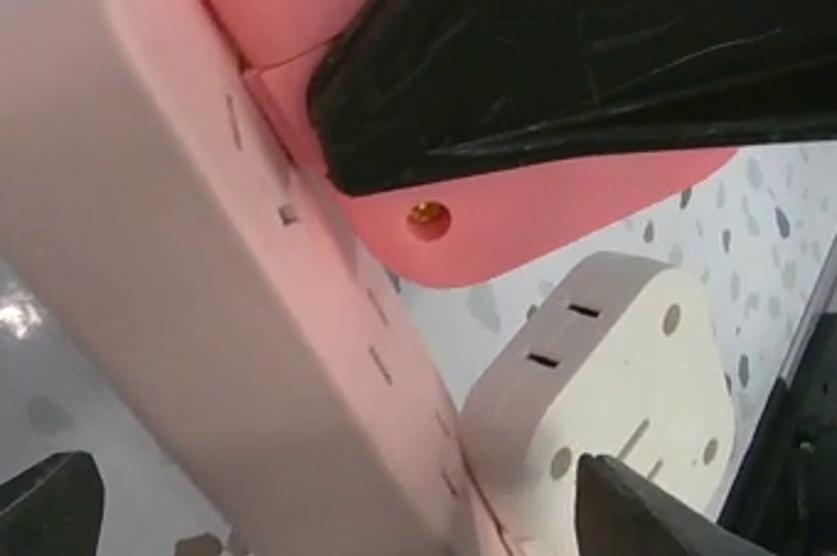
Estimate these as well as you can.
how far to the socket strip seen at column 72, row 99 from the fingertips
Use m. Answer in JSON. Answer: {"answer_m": 0.077}
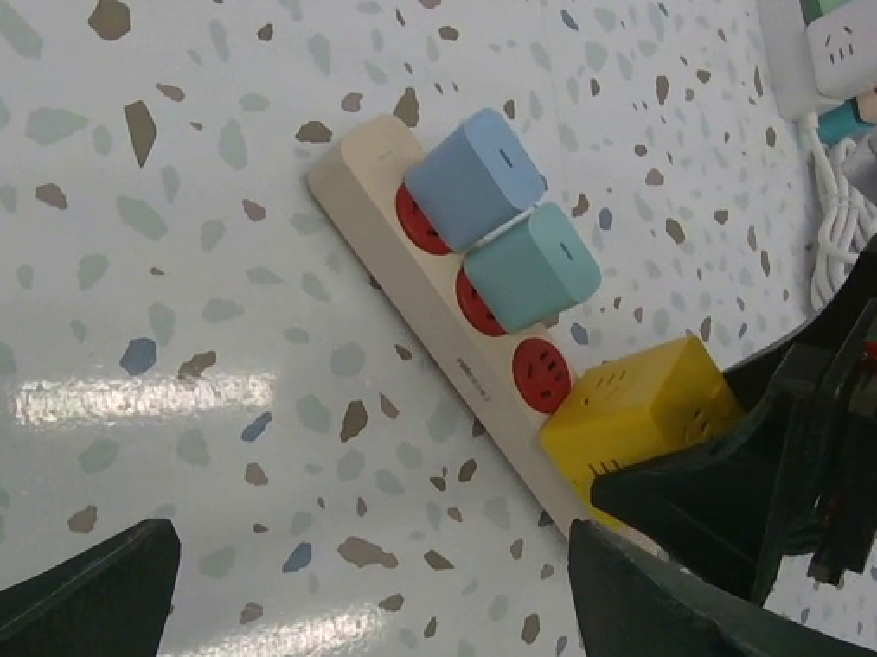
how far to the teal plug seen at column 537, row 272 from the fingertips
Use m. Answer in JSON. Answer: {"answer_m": 0.165}
